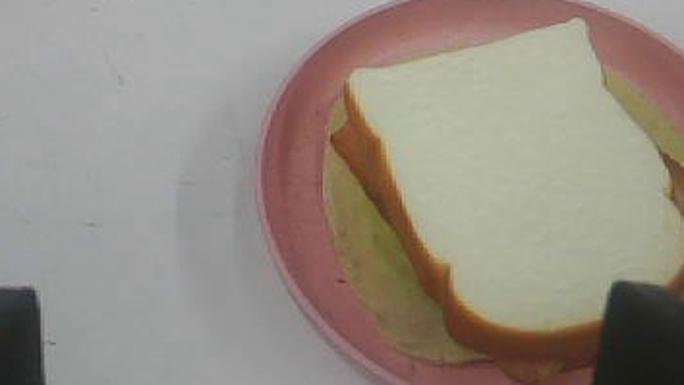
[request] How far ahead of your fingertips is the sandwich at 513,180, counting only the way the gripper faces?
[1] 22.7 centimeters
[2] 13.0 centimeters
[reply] 1
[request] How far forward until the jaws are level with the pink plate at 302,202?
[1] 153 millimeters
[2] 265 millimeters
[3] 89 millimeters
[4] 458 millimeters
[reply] 2
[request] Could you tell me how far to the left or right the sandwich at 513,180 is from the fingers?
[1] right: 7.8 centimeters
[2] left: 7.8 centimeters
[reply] 1
